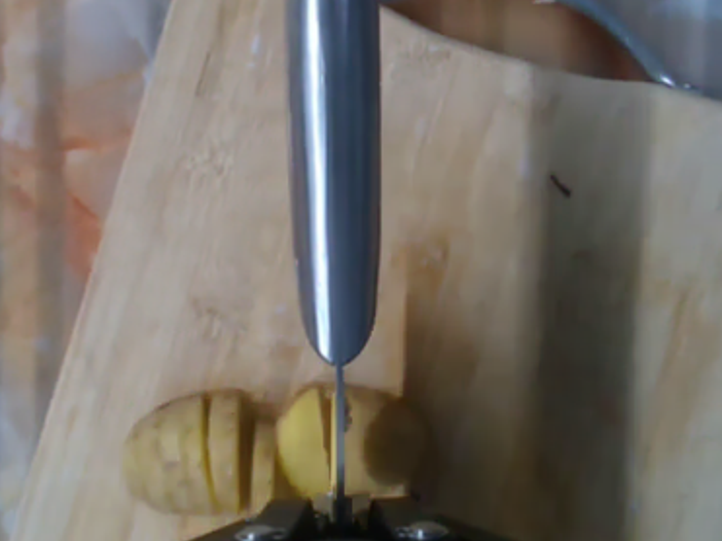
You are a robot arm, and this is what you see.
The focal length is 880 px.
**Question:** what depth is pixel (668,170) at
(in meters)
**Answer:** 0.294 meters

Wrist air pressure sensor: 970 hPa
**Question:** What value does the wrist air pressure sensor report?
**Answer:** 970 hPa

**Question:** Checking: how far is the potatoes near (197,452) from my camera right now, in meters?
**Answer:** 0.282 meters

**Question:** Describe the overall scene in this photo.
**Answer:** A knife with a shiny metal handle is held over a light wooden cutting board, with its thin blade cutting into potato. Several pieces of sliced yellow potato sit at the bottom of the view. Part of a curved metal object shows beyond the board at the top right, and a pale and orange blurry area lies to the left.

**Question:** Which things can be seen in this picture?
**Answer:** A knife with a metal handle, sliced potatoes, a wooden cutting board, part of a curved metal object and the dark edge of a gripper.

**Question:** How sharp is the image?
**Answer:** Somewhat blurry and soft

